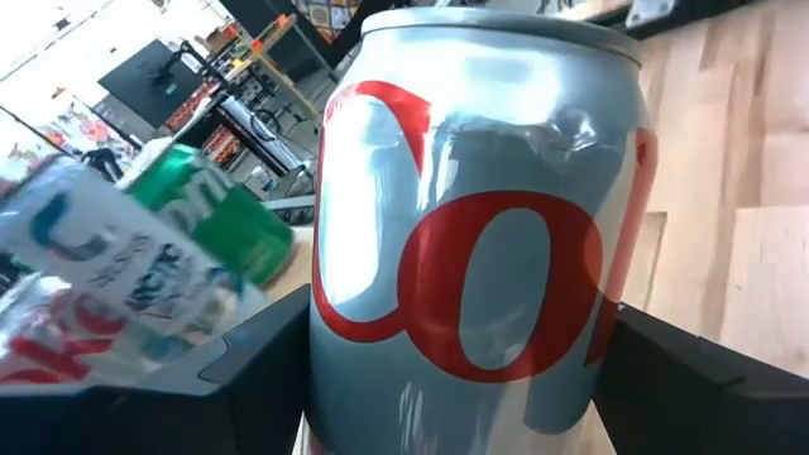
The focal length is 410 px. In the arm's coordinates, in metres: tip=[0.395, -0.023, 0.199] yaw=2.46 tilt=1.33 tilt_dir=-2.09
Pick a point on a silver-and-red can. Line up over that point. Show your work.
Silver-and-red can: pixel (474, 228)
Going straight down, the gripper lands: below the picture
Offset right in the picture: about 0.025 m
Offset up in the picture: about -0.027 m, ignoring height (the point only appears above the landing spot because of the viewpoint)
Picture right, in the arm's axes = (cos(yaw), sin(yaw)) = (cos(2.46), sin(2.46)) = (-0.777, 0.630)
Picture up, in the arm's axes = (-sin(yaw), cos(yaw)) = (-0.630, -0.777)
Move = offset right * picture right + offset up * picture up = 0.025 * (-0.777, 0.630) + (-0.027) * (-0.630, -0.777) = (-0.002, 0.037) m
New position = tip + move = (0.395, -0.023) + (-0.002, 0.037) = (0.393, 0.014) m
Length of the move = sqrt((-0.002)^2 + 0.037^2) = 0.037 m
Already lined up (within 0.02 m)? 0.037 >= 0.02, so no
